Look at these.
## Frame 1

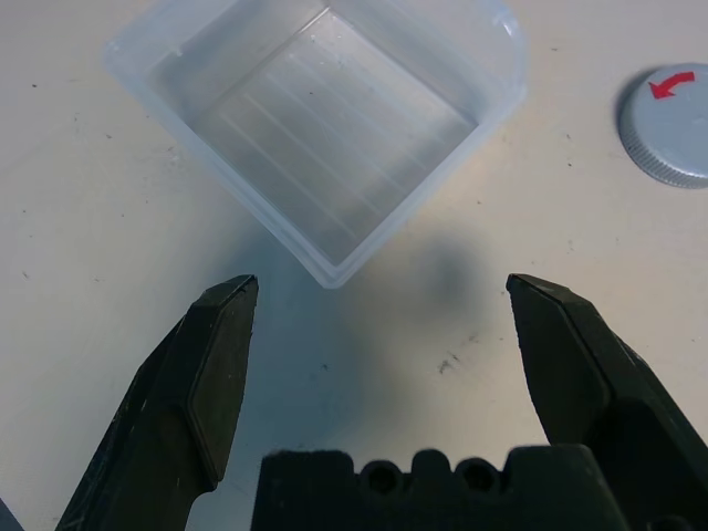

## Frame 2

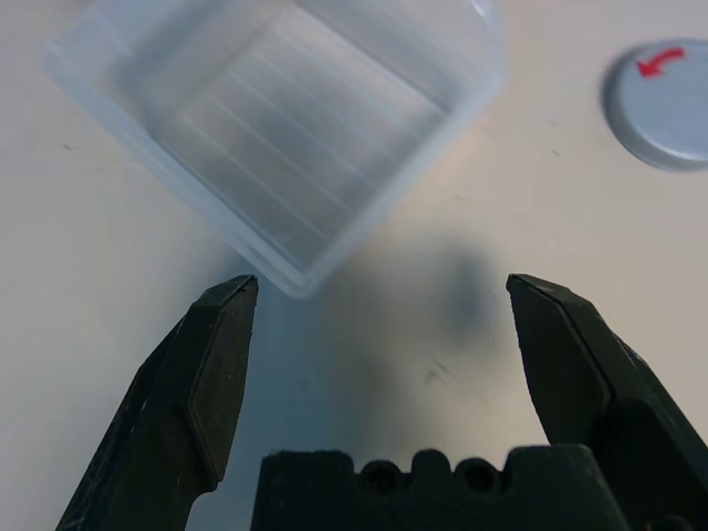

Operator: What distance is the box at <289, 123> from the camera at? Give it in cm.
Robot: 16.4 centimeters.
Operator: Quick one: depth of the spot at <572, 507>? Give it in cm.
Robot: 5.5 centimeters.
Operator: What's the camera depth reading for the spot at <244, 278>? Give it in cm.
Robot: 11.7 centimeters.
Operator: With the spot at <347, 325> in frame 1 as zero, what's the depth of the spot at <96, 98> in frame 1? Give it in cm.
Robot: 2.7 centimeters.
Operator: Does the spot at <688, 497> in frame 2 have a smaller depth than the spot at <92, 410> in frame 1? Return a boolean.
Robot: True
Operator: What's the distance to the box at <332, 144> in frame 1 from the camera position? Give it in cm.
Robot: 17.1 centimeters.
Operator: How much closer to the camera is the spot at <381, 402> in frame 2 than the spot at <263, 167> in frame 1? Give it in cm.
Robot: 3.4 centimeters.
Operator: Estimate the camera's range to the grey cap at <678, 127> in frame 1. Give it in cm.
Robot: 15.6 centimeters.
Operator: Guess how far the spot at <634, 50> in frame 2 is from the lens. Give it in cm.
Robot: 15.9 centimeters.
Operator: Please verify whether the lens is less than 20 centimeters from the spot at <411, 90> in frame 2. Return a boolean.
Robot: True
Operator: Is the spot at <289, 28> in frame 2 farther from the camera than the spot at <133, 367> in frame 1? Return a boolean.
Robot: True
